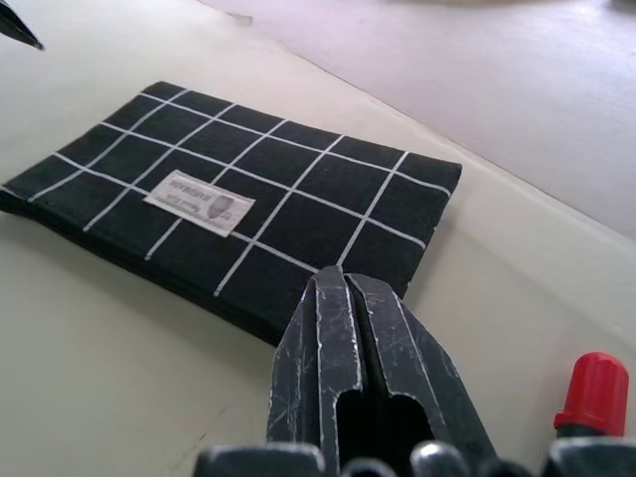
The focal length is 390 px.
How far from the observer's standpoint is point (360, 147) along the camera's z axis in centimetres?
19.8

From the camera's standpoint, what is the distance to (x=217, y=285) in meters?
0.158

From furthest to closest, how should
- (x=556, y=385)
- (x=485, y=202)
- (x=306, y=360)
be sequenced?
(x=485, y=202) > (x=556, y=385) > (x=306, y=360)

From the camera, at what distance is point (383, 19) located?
1.055 feet

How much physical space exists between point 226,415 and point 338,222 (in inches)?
3.33

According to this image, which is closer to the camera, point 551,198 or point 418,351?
point 418,351

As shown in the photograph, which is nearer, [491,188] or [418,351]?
[418,351]

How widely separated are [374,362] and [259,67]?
259 millimetres

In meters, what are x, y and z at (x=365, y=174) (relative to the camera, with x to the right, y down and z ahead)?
(0.024, -0.030, 0.182)

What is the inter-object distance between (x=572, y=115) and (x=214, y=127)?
219 mm

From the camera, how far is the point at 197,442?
0.132 metres

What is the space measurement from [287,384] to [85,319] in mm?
135

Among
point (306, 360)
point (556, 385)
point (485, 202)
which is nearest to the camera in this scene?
point (306, 360)

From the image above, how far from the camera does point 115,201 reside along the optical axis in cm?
18.7

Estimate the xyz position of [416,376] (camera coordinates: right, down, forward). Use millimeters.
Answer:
(16, 21, 59)

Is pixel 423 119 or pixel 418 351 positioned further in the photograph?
pixel 423 119

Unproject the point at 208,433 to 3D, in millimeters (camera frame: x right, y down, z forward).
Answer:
(-36, 67, 133)

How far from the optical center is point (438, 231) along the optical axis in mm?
184

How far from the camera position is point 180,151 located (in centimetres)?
21.0

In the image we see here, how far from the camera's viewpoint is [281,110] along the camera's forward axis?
0.784ft

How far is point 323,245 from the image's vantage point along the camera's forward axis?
0.157 m

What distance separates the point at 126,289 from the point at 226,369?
0.059 m

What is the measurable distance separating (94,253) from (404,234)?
0.140 metres
